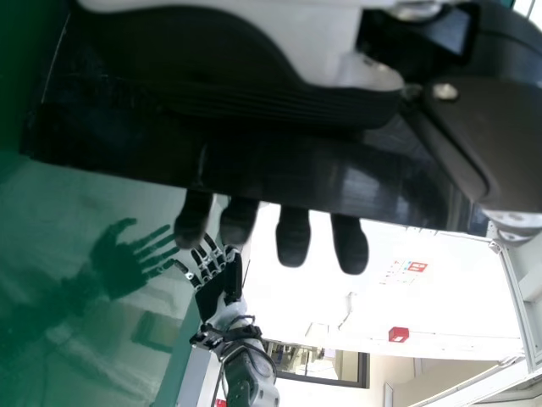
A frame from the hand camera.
Find the depth of the point at 306,300. I need it in centimetres. -> Approx. 141cm.
What's the range from the camera to the point at 456,269? I need it in centimetres. -> Approx. 117cm.
Which is the far one, the point at 225,290 or the point at 345,319? -> The point at 345,319.
Which is the more faraway one, the point at 268,224 or the point at 447,331? -> The point at 447,331.
Please tell me the depth of the point at 434,290 as seen from the camera. I need it in centimetres. -> Approx. 127cm.
how far away is the point at 225,290 from the point at 434,290
I need it in centimetres. -> Approx. 112cm.
distance from the point at 456,269 to the point at 345,319? I need it in centimetres. -> Approx. 54cm.
